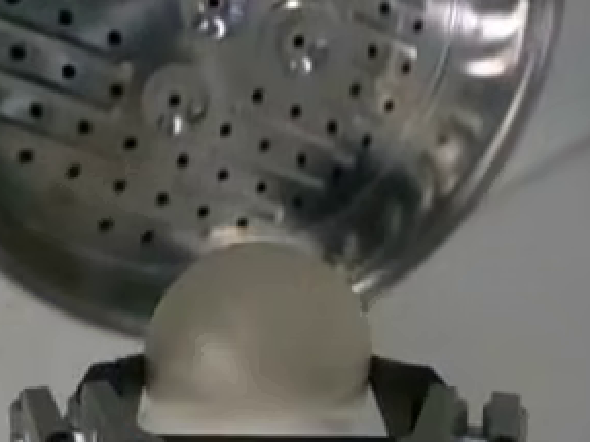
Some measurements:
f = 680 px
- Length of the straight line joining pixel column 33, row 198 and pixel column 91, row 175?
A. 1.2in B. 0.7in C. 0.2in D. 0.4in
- A. 1.2in
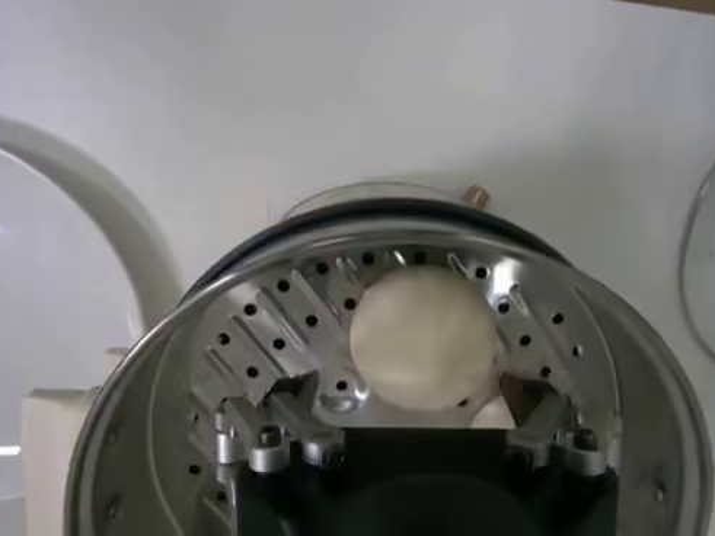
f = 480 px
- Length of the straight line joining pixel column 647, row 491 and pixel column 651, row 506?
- 0.3in
